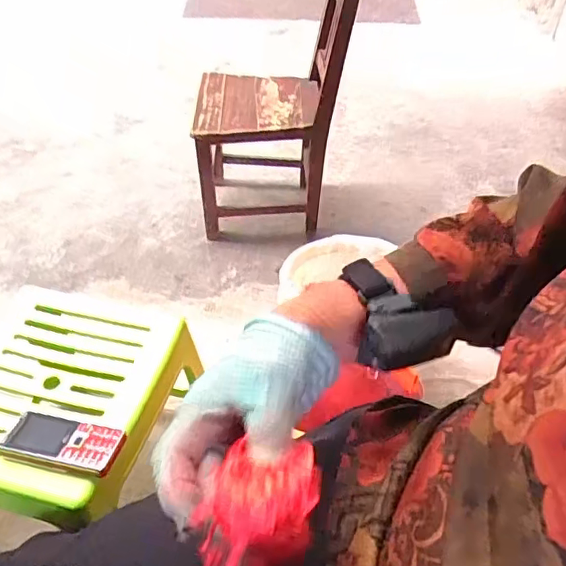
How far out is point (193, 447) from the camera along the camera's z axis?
306 millimetres

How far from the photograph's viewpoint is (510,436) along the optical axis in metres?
0.20

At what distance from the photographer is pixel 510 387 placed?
21.5cm

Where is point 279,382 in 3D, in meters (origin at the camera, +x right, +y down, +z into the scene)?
(-0.002, 0.059, 0.318)

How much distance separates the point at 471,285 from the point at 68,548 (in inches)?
17.19

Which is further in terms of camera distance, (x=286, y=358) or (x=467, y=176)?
(x=467, y=176)

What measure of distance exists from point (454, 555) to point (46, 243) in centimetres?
125.5

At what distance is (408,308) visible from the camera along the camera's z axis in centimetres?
36.4

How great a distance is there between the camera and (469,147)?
5.056 feet

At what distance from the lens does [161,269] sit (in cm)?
121.5

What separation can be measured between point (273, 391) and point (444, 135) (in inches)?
55.42

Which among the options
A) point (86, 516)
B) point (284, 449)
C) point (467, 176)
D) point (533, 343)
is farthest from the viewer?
point (467, 176)

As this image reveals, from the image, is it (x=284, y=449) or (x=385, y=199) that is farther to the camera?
(x=385, y=199)

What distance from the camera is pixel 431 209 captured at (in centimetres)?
144.3

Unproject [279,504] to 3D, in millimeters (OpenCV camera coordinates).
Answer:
(-1, 99, 240)

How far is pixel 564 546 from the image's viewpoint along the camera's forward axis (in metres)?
0.17

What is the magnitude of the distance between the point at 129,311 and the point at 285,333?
2.846 feet

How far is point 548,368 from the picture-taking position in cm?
20.2

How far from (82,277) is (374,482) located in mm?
1029

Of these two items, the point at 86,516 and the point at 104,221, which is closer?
the point at 86,516

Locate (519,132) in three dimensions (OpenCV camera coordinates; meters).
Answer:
(0.686, -0.438, 1.551)

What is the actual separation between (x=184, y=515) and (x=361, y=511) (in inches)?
4.60

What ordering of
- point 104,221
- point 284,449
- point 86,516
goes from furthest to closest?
point 104,221, point 86,516, point 284,449
